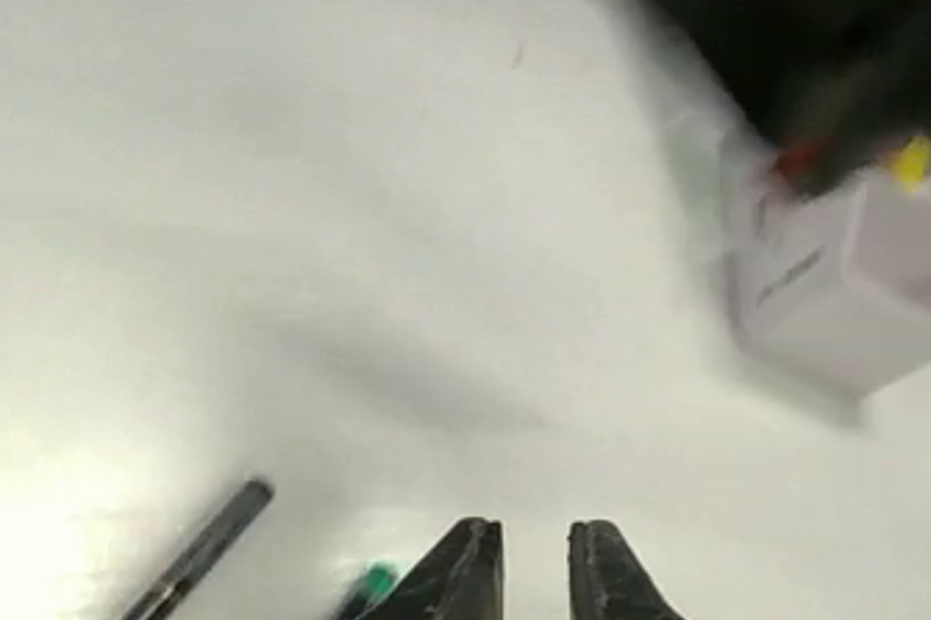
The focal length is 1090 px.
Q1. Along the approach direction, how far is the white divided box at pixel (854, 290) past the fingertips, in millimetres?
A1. Estimated 267 mm.

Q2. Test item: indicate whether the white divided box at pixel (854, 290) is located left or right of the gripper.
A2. right

